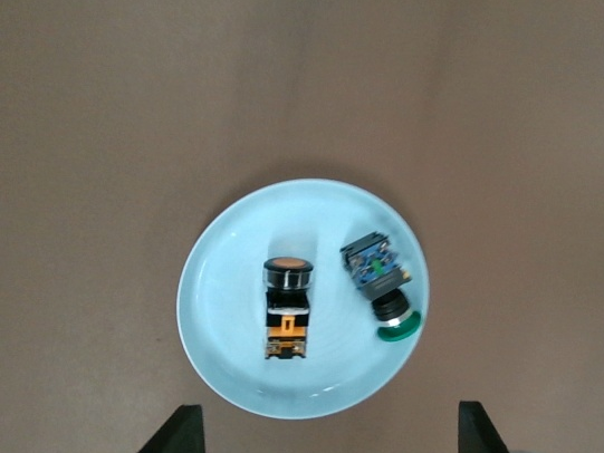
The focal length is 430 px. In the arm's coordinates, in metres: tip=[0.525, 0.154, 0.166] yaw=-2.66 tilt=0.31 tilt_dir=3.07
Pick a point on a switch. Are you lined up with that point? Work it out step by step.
Switch: at (380, 282)
Where the gripper would land: (291, 291)
Gap right in the image ~ 0.063 m
Gap up in the image ~ -0.002 m
Image right, in the arm's axes = (cos(yaw), sin(yaw)) = (cos(-2.66), sin(-2.66)) = (-0.886, -0.463)
Image up, in the arm's axes = (-sin(yaw), cos(yaw)) = (0.463, -0.886)
Move = gap right * image right + gap up * image up = 0.063 * (-0.886, -0.463) + (-0.002) * (0.463, -0.886) = (-0.057, -0.027) m
Target = tip + move = (0.525, 0.154) + (-0.057, -0.027) = (0.468, 0.127) m
Distance to move = sqrt((-0.057)**2 + (-0.027)**2) = 0.063 m
Lined up (within 0.02 m)? 0.063 >= 0.02, so no
